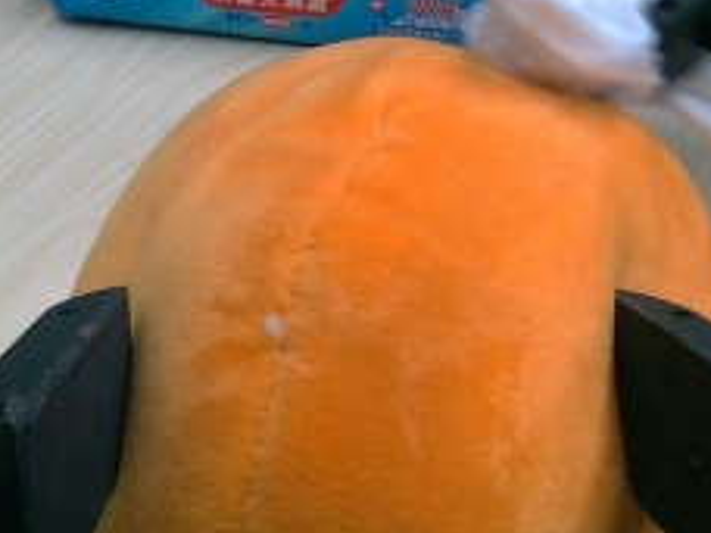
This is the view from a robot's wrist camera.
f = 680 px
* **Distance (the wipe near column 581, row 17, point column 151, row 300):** 8cm
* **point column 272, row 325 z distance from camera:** 8cm
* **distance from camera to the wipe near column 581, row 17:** 11cm
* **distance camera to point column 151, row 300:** 9cm
